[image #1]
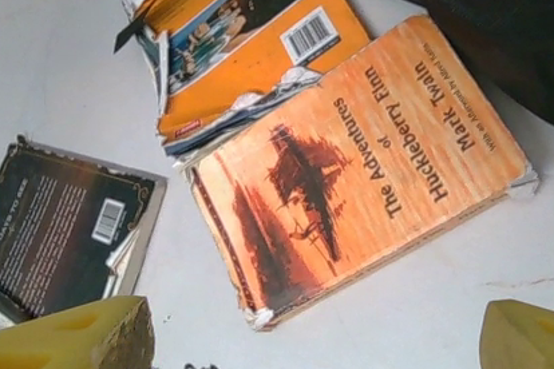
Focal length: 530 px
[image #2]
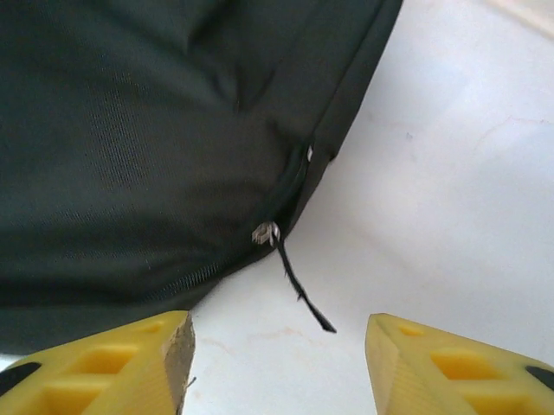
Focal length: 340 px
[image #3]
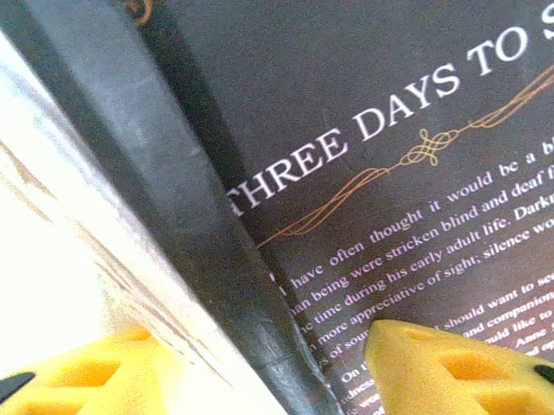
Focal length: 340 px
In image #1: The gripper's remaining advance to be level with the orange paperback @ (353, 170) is one hundred seventy-eight millimetres.
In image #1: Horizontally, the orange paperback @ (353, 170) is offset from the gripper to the right.
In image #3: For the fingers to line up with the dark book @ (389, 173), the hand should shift twenty millimetres right.
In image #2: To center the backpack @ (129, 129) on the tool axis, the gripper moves eighty-six millimetres left and twenty-six millimetres up.
